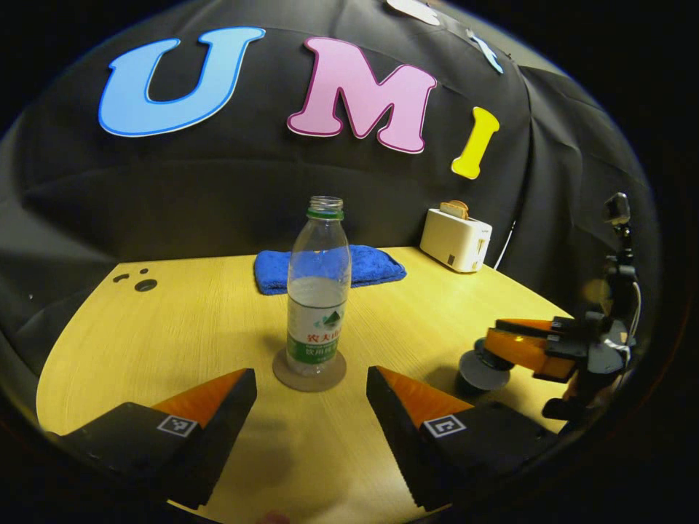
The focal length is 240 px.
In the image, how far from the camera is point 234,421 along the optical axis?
86mm

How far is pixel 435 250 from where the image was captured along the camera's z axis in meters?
0.72

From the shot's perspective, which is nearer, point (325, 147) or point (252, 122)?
point (252, 122)

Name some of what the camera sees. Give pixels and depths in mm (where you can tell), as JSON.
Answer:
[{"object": "table", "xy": [175, 327], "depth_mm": 272}, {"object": "round coaster", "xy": [312, 384], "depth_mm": 249}, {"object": "round grey lid", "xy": [483, 370]}, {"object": "bottle", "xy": [317, 291], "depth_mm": 212}]

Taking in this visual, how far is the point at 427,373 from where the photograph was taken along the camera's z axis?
0.956ft

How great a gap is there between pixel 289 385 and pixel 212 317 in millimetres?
183

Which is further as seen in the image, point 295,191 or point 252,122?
point 295,191

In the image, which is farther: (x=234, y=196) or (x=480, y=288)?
(x=480, y=288)

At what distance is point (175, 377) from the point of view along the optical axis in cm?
19.6

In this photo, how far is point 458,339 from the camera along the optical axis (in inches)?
14.88

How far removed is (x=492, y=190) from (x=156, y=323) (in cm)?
106.8

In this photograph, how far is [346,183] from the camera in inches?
20.76

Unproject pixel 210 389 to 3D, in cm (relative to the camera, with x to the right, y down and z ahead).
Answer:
(-7.5, 8.4, 9.5)

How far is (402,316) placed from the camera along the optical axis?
0.42m

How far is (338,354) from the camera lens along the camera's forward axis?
1.012 feet

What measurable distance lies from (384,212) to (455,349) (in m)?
0.44

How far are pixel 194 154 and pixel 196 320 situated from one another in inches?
14.31

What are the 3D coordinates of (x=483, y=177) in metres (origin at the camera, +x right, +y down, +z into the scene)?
(0.488, -0.332, 0.682)
